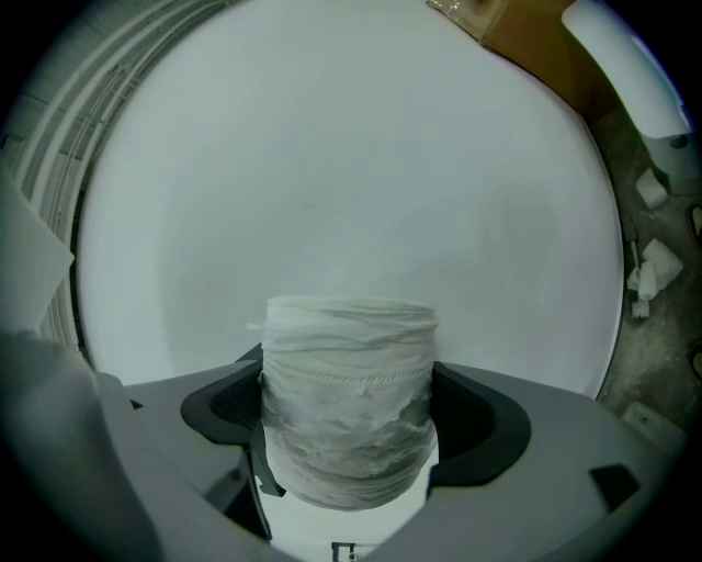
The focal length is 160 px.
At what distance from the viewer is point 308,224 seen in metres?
0.161

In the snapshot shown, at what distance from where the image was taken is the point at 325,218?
0.160 meters

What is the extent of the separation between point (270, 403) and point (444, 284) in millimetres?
174

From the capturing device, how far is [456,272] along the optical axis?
157mm

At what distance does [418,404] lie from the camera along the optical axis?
0.201 ft

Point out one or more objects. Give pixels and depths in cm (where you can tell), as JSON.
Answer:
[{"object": "cardboard box", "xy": [528, 33]}, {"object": "new roll", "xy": [349, 406], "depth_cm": 5.4}]

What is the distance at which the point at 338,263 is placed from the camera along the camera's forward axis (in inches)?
6.39

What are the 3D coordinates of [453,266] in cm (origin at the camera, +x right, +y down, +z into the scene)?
(10.9, -1.5, 15.7)

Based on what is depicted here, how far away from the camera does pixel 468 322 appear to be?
15.9cm

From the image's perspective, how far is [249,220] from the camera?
0.535ft

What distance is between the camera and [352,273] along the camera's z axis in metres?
0.162

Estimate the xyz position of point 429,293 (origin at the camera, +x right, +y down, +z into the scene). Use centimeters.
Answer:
(8.1, 1.4, 15.9)

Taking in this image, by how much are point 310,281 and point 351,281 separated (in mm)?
41

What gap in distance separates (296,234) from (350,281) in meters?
0.073

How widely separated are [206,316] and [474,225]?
0.339 meters
